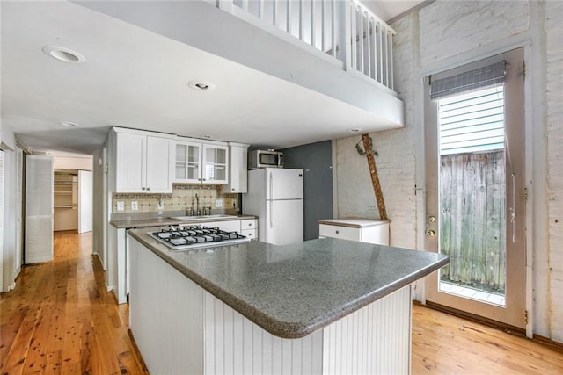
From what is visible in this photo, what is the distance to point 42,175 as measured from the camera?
4.76m

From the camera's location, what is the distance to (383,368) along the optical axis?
4.29 feet

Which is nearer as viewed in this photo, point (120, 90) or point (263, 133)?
point (120, 90)

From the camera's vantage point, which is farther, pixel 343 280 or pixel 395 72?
pixel 395 72

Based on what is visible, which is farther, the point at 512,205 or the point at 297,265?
the point at 512,205

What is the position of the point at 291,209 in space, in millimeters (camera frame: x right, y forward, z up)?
(164, 4395, -356)

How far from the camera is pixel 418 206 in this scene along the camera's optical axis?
10.0 ft

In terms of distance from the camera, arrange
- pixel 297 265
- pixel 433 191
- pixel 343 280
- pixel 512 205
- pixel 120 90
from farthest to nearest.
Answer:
1. pixel 433 191
2. pixel 512 205
3. pixel 120 90
4. pixel 297 265
5. pixel 343 280

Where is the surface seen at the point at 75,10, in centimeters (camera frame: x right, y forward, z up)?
(-86, 114, 74)

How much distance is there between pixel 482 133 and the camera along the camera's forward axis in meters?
2.58

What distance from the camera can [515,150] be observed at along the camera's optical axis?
2395 millimetres

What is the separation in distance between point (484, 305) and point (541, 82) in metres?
2.03

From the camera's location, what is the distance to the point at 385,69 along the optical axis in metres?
3.18

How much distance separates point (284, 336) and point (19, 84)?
2.45 m

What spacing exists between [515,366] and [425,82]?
8.74 ft

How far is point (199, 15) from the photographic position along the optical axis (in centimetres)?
145

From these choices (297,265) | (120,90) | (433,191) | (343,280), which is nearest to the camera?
(343,280)

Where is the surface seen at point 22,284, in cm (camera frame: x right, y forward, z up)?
(-354, 371, -134)

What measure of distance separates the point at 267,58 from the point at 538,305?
2.98 meters

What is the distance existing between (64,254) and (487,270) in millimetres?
7036

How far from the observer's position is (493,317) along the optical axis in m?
2.52

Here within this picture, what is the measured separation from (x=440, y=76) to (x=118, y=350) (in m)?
3.95

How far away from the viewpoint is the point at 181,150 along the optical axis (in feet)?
13.0
